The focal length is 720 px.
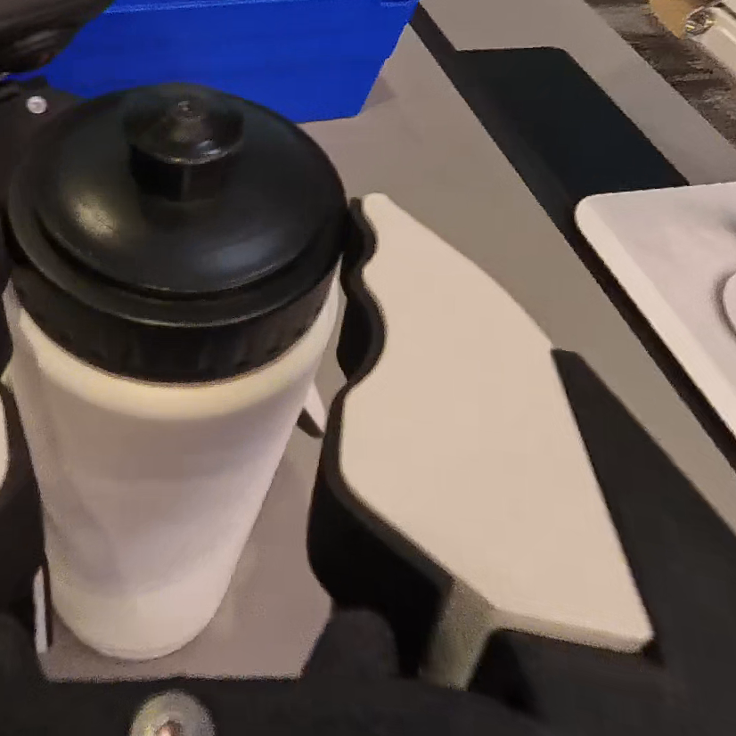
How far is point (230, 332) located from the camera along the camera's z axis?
11.9cm

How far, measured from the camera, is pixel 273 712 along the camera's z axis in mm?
57

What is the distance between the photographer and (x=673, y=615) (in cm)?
7.6

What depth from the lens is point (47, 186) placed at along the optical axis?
0.375 feet

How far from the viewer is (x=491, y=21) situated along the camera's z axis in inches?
23.48

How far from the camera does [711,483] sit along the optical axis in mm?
401

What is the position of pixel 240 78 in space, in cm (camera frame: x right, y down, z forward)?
(-7.6, -17.1, 39.7)

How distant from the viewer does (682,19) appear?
38.5cm

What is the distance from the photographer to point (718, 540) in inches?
3.26

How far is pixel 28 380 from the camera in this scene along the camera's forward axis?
5.19 inches

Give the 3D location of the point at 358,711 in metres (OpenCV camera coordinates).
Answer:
(-0.002, 0.024, 0.059)
